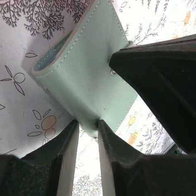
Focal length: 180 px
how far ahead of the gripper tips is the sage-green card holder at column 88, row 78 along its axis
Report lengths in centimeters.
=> 0.8 centimeters.
